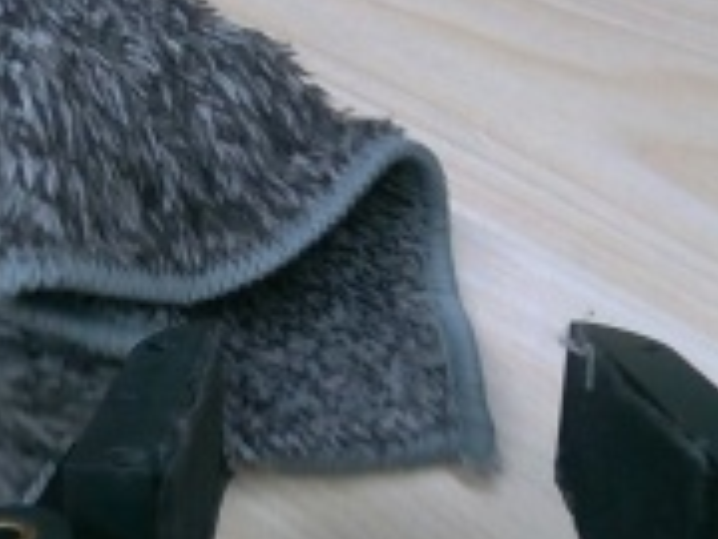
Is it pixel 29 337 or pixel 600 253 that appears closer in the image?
pixel 29 337

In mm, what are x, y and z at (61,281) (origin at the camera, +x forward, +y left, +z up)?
(112, 39, -2)

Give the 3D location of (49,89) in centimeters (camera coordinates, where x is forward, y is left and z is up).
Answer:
(12.0, 4.3, 2.5)

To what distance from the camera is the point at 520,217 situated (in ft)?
0.57

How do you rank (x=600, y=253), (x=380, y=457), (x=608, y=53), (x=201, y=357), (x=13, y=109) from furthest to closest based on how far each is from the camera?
(x=608, y=53)
(x=600, y=253)
(x=380, y=457)
(x=13, y=109)
(x=201, y=357)

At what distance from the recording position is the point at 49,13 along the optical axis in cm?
12.7

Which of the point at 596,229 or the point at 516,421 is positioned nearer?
the point at 516,421

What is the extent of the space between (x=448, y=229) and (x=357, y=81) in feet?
0.17

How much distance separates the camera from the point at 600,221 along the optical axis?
6.73 inches

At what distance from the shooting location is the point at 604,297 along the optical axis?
0.16 m

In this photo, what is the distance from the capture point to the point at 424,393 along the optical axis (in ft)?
0.49

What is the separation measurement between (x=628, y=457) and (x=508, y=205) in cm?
9.6

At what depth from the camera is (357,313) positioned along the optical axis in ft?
0.51

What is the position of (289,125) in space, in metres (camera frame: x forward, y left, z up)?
(0.144, 0.012, 0.023)

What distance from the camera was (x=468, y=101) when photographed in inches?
7.48

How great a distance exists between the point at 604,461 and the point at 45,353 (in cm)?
7.6

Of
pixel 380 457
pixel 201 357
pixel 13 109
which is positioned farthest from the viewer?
pixel 380 457

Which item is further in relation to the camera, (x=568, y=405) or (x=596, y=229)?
(x=596, y=229)

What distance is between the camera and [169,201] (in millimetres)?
128

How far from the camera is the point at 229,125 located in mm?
137

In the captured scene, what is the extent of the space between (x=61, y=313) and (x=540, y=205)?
0.10 m

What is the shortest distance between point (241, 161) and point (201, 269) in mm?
19

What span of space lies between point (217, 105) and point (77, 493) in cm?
8.0
